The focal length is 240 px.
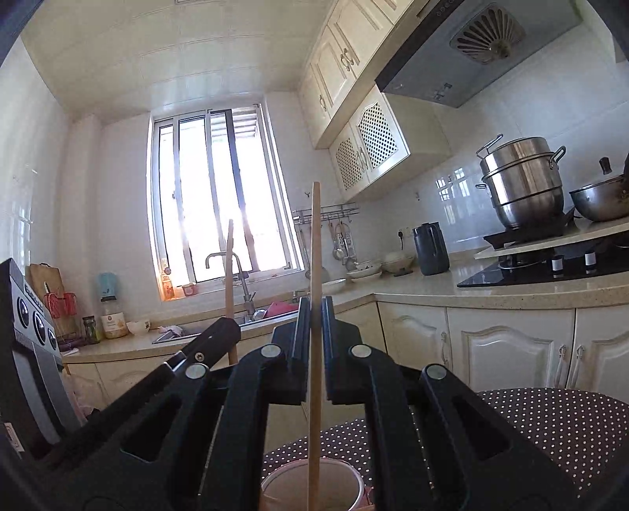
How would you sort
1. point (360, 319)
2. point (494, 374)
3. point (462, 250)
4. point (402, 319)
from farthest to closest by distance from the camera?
1. point (462, 250)
2. point (360, 319)
3. point (402, 319)
4. point (494, 374)

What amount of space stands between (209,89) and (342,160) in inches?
44.53

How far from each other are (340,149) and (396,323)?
116.5 centimetres

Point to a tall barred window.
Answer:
(219, 196)

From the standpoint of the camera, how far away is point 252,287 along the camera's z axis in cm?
139.6

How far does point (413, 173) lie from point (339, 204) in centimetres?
56.7

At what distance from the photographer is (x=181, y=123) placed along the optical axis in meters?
1.519

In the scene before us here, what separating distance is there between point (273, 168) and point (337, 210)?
0.539 metres

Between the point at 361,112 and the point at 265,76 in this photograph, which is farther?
the point at 265,76

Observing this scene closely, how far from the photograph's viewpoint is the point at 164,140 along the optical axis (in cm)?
146.3

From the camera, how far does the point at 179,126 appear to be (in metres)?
1.498

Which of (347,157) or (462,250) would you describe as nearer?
(462,250)

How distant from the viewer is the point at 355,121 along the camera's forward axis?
1284 mm

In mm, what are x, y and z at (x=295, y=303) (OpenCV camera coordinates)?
(-112, 338, 1314)

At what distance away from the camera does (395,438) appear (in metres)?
0.040

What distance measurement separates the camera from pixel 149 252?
1221mm

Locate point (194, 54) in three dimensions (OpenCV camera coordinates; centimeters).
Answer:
(-75.1, -116.8, 101.8)

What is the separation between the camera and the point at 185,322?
1207 millimetres
